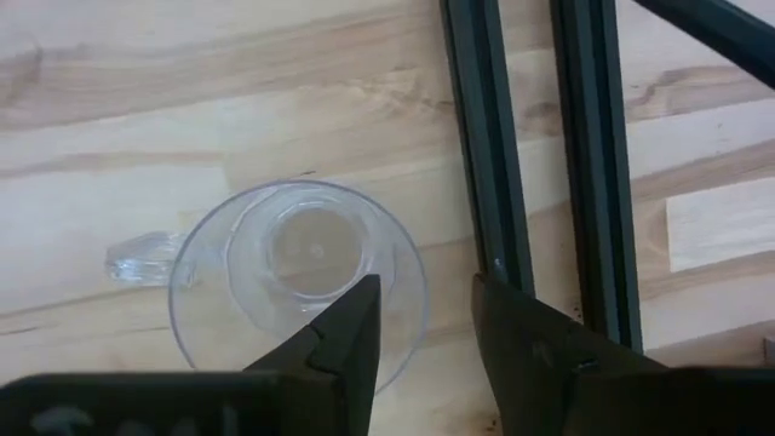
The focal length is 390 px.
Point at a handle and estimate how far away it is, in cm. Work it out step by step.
Location: (141, 258)
Opposite edges: (107, 254), (173, 261)
Span in the image = sqrt((173 - 107)^2 + (261 - 254)^2) = 66 px
Real span ≈ 3.0 cm
Depth = focal length * real span / span in the image = 390 * 3.0 / 66 = 17.7 cm
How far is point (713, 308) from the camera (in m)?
0.231
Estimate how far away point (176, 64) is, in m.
0.177
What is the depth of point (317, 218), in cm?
19.3
